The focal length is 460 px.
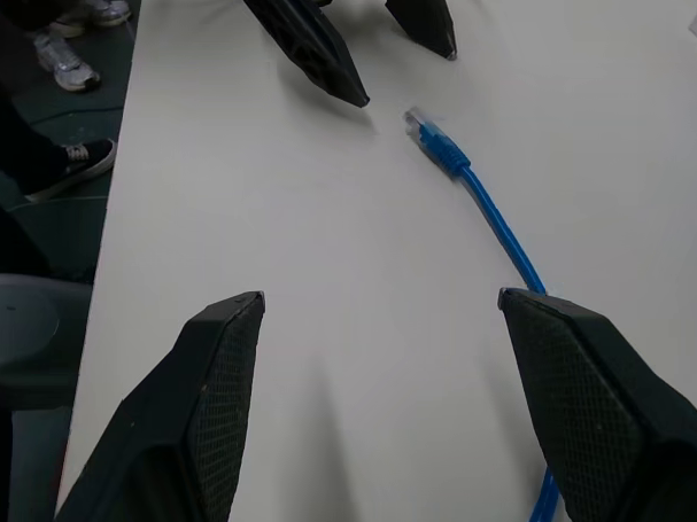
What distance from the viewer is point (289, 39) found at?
0.221 m

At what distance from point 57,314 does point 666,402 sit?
0.345 m

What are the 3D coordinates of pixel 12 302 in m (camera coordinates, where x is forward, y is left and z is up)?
(0.296, 0.227, -0.028)

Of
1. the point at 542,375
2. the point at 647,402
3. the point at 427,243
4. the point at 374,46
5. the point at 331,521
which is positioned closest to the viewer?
the point at 647,402

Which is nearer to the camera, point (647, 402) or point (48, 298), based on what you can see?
point (647, 402)

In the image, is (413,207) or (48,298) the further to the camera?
(48,298)

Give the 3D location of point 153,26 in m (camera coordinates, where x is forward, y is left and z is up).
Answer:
(0.295, 0.130, 0.156)

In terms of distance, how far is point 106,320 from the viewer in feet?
0.633

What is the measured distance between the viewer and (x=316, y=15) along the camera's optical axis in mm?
214

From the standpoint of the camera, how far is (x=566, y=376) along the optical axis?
2.97 inches

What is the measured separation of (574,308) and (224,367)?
0.202ft

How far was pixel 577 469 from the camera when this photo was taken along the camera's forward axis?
7.1 cm

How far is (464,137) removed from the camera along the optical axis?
0.779 ft

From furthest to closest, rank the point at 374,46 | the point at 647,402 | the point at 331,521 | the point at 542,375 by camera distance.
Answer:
the point at 374,46
the point at 331,521
the point at 542,375
the point at 647,402

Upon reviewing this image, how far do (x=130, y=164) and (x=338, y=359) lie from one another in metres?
0.158

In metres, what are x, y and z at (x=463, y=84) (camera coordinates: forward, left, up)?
(0.260, -0.066, 0.101)

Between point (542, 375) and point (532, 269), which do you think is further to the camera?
point (532, 269)

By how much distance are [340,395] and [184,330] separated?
9.6 cm

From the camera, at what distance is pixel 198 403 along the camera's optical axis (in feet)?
0.203

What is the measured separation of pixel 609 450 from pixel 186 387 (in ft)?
0.200

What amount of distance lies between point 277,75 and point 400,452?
215 mm

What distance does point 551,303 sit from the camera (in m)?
0.085

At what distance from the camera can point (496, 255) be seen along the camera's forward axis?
0.196m
